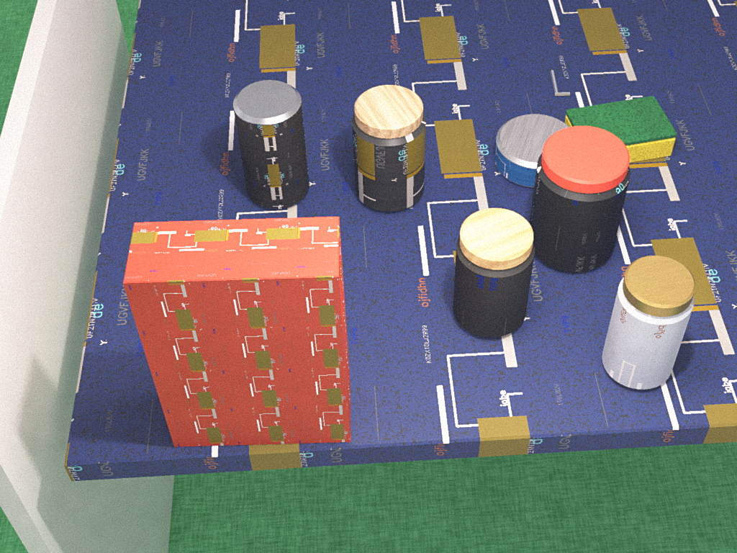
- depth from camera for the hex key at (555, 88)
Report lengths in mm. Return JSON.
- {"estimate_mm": 1176}
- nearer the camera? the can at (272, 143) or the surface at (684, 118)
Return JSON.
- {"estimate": "can at (272, 143)"}
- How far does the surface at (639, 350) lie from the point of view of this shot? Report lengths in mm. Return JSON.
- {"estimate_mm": 861}
